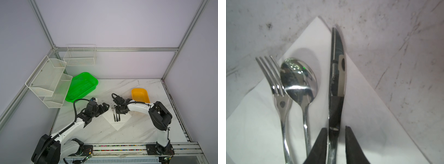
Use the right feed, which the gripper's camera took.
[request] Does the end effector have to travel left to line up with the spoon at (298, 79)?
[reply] Yes.
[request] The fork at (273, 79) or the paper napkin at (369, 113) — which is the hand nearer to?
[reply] The paper napkin.
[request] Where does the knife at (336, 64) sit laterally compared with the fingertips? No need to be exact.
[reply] 3 millimetres to the right.
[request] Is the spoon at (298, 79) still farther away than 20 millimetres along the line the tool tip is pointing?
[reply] No.
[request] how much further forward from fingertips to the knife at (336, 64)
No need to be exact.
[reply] 21 millimetres.
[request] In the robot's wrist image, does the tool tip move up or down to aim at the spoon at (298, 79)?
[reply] Up.
